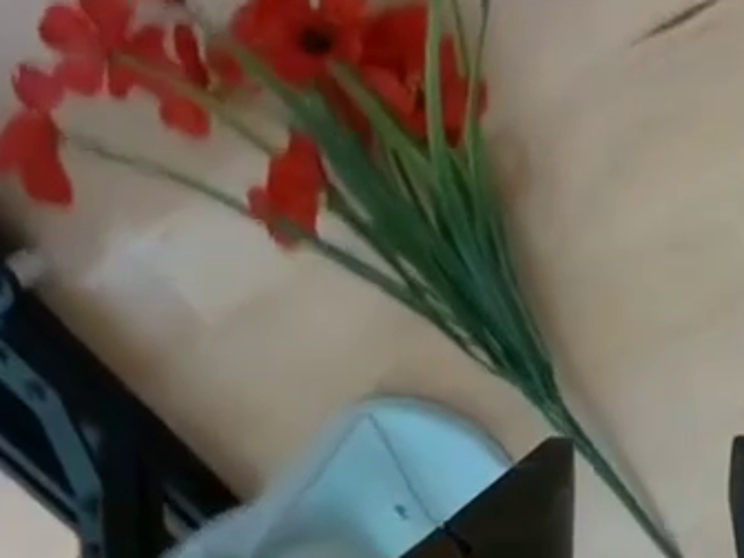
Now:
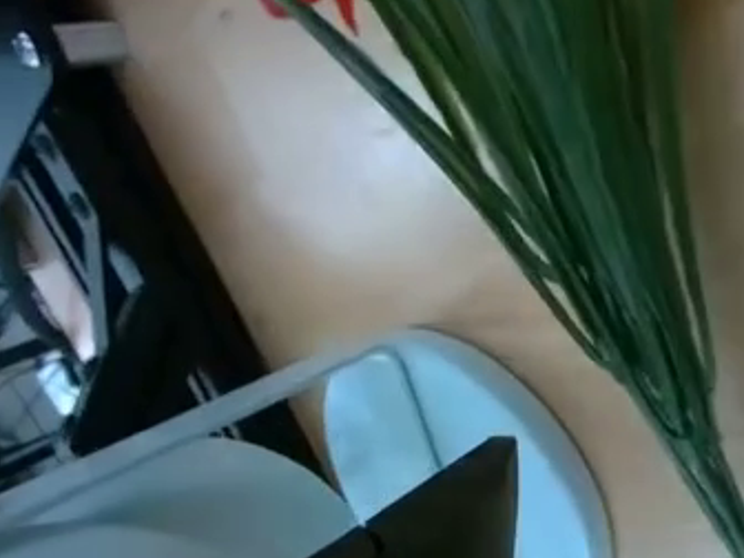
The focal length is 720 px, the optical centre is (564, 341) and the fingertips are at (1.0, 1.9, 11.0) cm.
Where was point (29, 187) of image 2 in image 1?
out of view
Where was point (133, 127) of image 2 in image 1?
[58, 324]
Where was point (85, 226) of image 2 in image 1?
[41, 408]
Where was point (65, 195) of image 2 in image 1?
[14, 387]
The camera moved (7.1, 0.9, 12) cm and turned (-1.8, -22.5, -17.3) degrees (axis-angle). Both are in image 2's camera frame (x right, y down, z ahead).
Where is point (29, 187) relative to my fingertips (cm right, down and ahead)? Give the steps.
In image 1: out of view, so can't triangulate
Estimated depth ~ 26.0 cm
Right of the camera ~ -19.6 cm
Down from the camera ~ -5.7 cm
From the fingertips = (right, down, depth) - fingertips = (-19.6, -5.7, 26.0) - (1.0, 1.9, 11.0) = (-20.6, -7.6, 15.0) cm
Between the fingers? no
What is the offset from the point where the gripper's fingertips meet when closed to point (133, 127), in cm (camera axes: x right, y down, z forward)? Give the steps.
In image 1: (58, 324)
Lens distortion: small
Corrected for the turn = (58, 324) rotated by (1.8, 22.5, 17.3) degrees = (424, 218)
Parallax in x = 424 - 133 = 291 px
Pixels from centre = 424 - 564 = -140 px
Depth = (focal length * move right - pixels from centre * move ahead) / parallax = (720 * 7.1 - (-140) * 12) / 291 = (5112 - (-1680)) / 291 = 6792 / 291 = 23.3 cm
Right of the camera ~ -14.1 cm
Down from the camera ~ -7.0 cm
From the fingertips = (right, down, depth) - fingertips = (-14.1, -7.0, 23.3) - (1.0, 1.9, 11.0) = (-15.1, -8.9, 12.3) cm
Between the fingers? no
